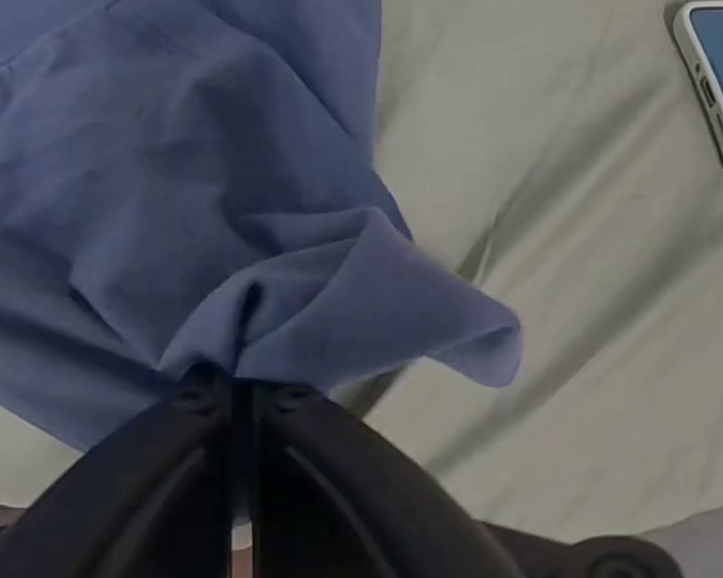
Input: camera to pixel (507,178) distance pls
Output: 0.157 m.
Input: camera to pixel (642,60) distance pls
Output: 0.168 m.
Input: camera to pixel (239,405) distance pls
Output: 0.100 m.
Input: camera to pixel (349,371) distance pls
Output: 0.119 m.
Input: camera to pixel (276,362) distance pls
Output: 0.114 m.
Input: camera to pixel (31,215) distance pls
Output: 0.137 m.
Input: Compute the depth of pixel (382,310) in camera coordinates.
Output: 0.122 m.
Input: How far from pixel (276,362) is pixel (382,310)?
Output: 0.027 m.
